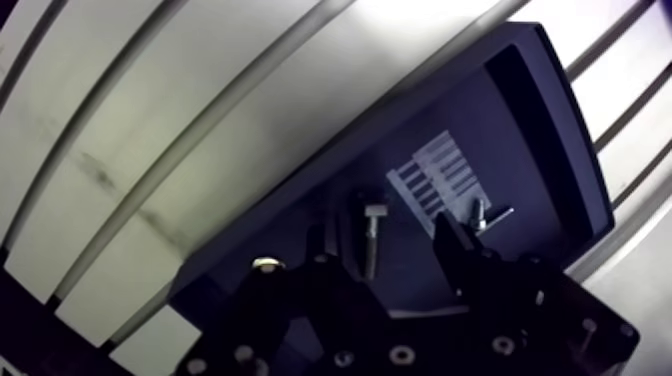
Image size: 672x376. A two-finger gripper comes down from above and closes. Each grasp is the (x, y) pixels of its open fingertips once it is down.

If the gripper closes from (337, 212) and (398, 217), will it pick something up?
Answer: Yes

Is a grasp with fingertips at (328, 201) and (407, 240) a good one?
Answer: Yes

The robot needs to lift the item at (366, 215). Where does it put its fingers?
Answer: [[309, 216], [422, 234]]

